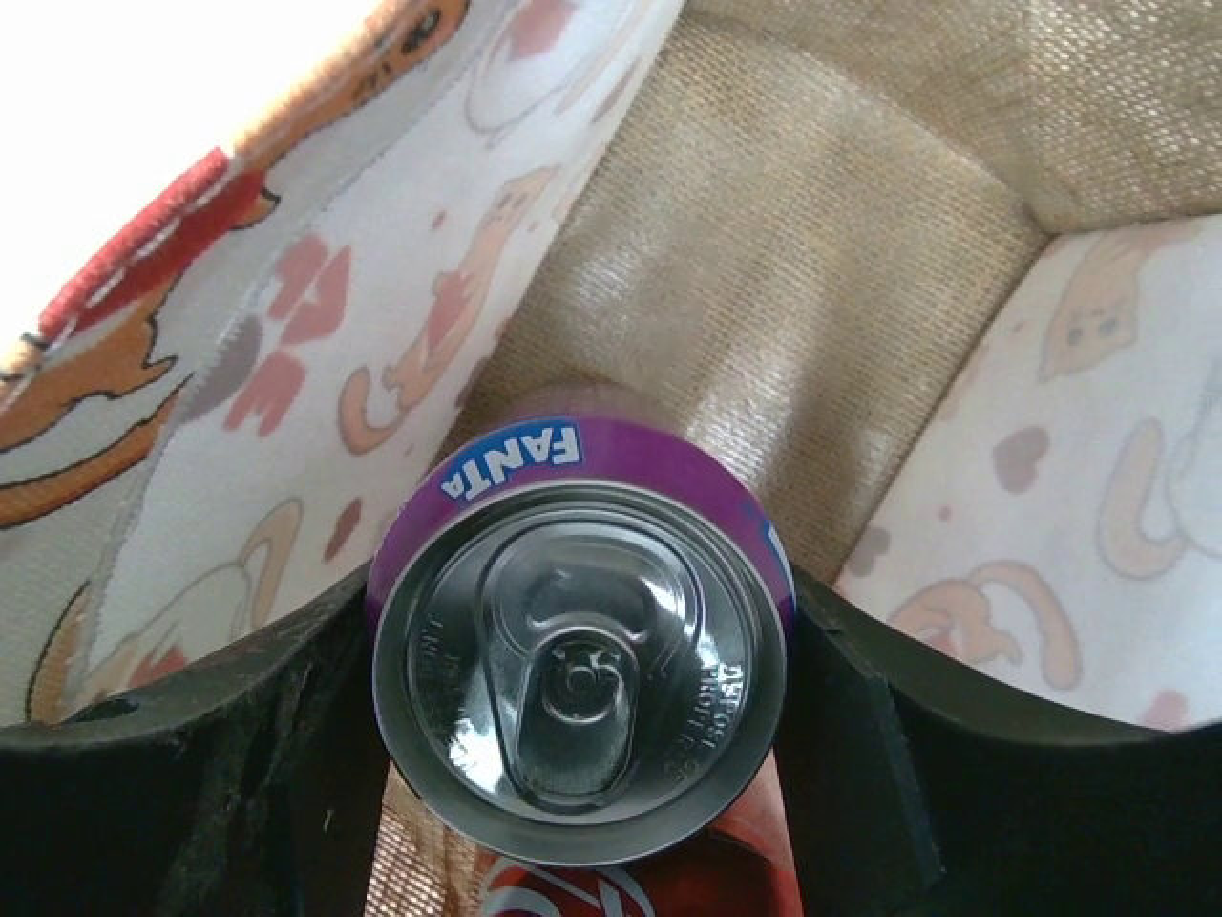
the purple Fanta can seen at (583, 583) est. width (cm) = 6.2
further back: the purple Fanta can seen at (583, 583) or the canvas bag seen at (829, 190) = canvas bag
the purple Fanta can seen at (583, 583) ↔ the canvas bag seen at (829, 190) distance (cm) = 15.0
